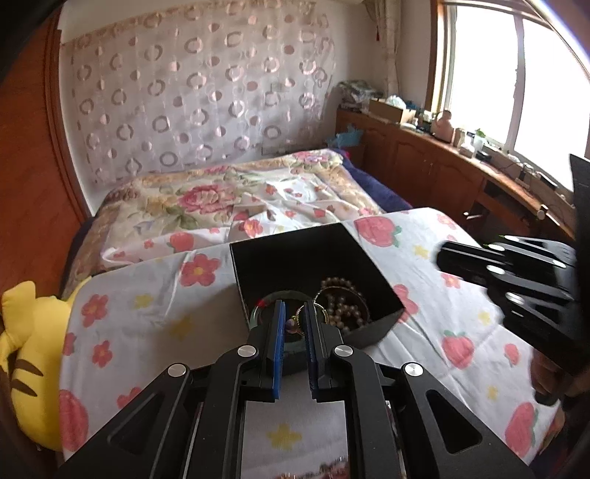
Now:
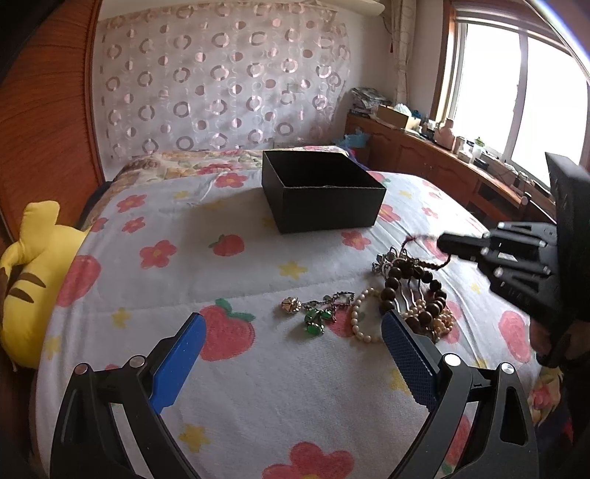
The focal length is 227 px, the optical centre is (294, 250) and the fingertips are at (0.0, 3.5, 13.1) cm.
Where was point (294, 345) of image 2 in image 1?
out of view
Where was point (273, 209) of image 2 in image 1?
[250, 334]
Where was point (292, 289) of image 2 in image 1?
[284, 461]
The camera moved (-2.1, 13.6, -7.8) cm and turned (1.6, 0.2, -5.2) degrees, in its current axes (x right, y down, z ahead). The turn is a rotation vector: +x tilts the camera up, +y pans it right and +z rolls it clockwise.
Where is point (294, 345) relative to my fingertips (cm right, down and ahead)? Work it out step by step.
Match in image 1: out of view, so can't triangulate
Depth ≈ 15.5 cm
Right of the camera ≈ 0.0 cm
Down from the camera ≈ 6.9 cm
From the fingertips = (right, down, depth) − fingertips = (0.0, 6.9, 15.5) − (0.0, 3.5, 13.1) = (0.0, 3.4, 2.4) cm
Between the fingers? no
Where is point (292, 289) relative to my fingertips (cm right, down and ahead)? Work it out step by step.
Match in image 1: (284, 461)
Lens distortion: too large to triangulate
Depth ≈ 19.5 cm
Right of the camera = (x − centre x) × depth / focal length = (292 − 294) × 19.5 / 227 = -0.2 cm
Down from the camera = (y − centre y) × depth / focal length = (289 − 250) × 19.5 / 227 = 3.4 cm
From the fingertips = (right, down, depth) − fingertips = (-0.2, 3.4, 19.5) − (0.0, 3.5, 13.1) = (-0.2, -0.1, 6.4) cm
Between the fingers? no
